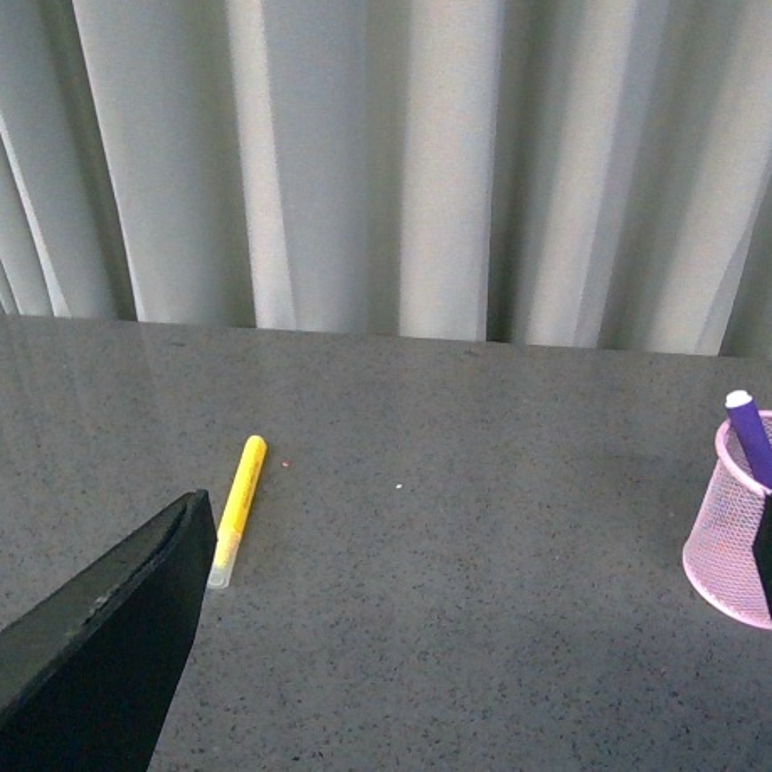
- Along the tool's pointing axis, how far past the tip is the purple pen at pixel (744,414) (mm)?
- About 237 mm along the axis.
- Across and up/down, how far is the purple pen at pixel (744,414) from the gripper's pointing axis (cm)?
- Shift 17.5 cm right and 13.6 cm down.
